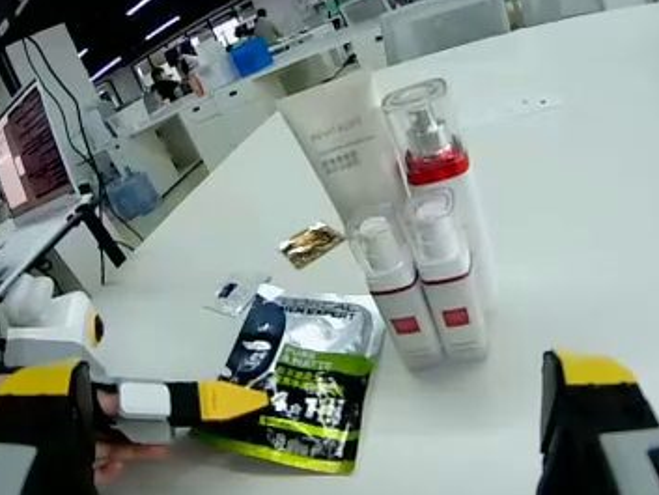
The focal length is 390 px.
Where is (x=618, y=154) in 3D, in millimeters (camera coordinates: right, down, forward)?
(308, -84, 324)

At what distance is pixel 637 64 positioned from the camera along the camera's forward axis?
445 millimetres

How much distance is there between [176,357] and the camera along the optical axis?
374 mm

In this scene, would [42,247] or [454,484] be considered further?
[42,247]

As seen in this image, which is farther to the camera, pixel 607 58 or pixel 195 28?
pixel 195 28

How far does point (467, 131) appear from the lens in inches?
20.21

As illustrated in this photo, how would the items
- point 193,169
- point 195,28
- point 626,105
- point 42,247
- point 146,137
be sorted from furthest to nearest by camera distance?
point 195,28 > point 193,169 > point 146,137 > point 42,247 > point 626,105

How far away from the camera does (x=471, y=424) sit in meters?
0.208

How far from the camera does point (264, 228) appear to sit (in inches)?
20.85

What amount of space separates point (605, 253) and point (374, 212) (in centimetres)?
19.0

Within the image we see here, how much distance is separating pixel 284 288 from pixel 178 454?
0.198 metres

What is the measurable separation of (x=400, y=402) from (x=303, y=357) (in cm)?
7.5

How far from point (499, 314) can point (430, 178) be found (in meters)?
0.123

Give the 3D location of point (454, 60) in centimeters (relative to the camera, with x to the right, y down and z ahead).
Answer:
(31.3, -44.7, 84.7)

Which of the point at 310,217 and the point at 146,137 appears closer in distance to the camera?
the point at 310,217

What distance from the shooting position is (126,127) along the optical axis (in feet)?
10.988

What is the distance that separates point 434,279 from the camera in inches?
7.94

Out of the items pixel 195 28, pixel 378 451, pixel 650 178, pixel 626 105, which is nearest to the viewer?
pixel 378 451

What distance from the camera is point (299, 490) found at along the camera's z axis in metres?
0.214

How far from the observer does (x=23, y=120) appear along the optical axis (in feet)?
1.779

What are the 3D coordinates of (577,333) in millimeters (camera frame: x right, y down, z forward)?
(162, 63, 218)

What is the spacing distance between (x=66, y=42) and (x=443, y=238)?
5245 millimetres

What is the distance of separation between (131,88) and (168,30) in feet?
3.388
